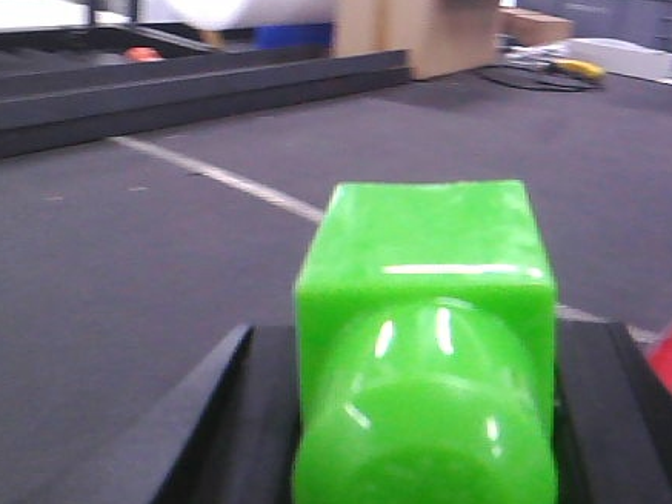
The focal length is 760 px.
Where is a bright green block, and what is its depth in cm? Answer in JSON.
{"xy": [428, 289], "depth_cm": 9.6}
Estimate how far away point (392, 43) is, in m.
1.75
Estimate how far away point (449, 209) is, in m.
0.12
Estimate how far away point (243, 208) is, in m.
0.98
